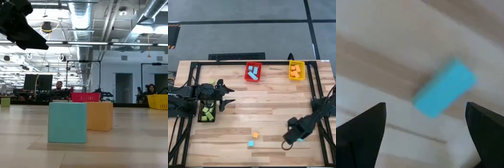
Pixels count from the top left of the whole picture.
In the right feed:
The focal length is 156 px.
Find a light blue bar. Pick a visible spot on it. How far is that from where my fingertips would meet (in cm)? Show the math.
Where the fingertips would meet: at (427, 109), depth ≈ 10.9 cm
Light blue bar: at (444, 88), depth ≈ 13.7 cm
Forward = object depth - fingertip depth = 13.7 - 10.9 = 2.8 cm
Right of the fingertips ≈ 1.8 cm
Down from the fingertips ≈ -1.4 cm
Total distance = √(forward² + right² + down²) = √(2.8² + 1.8² + (-1.4)²) = 3.6 cm
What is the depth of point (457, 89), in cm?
13.9
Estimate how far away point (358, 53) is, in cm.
12.9
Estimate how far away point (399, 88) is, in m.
0.149
